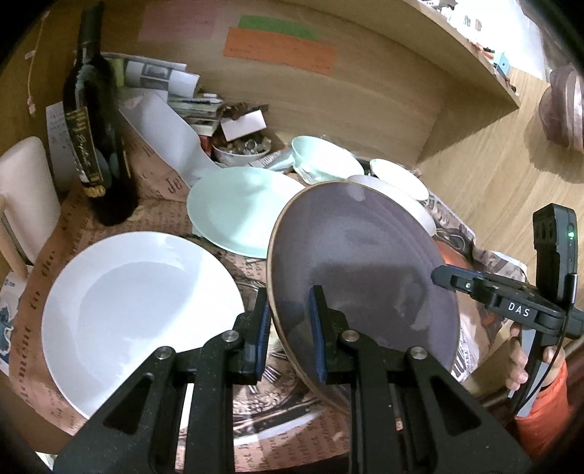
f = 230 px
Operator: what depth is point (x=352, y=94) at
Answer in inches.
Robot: 15.4 inches from the camera.
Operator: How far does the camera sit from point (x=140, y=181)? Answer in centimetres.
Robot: It's roughly 25.1 centimetres from the lens.
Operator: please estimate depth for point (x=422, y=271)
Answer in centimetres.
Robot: Point (x=422, y=271) sits about 19.7 centimetres away.
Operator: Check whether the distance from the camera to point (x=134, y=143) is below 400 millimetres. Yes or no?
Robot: Yes
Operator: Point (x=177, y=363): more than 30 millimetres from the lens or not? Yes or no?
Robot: Yes
